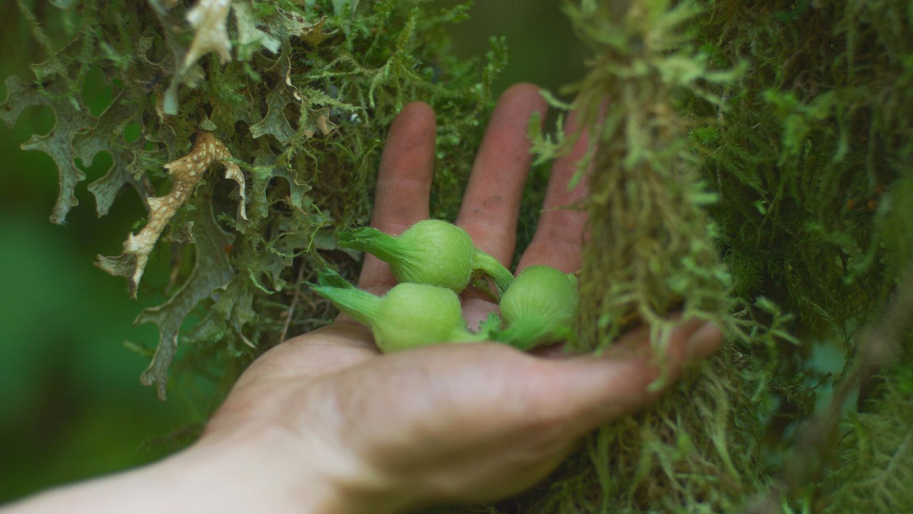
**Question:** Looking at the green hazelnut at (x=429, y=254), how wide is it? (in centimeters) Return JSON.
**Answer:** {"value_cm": 1.9}

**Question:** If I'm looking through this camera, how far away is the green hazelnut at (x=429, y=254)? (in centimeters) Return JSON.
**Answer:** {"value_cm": 24.8}

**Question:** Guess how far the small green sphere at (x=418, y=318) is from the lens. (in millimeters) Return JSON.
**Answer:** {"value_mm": 227}

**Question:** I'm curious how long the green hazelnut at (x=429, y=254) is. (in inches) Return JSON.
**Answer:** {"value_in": 2.1}

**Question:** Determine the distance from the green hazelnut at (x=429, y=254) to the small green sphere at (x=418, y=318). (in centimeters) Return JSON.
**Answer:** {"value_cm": 2.7}

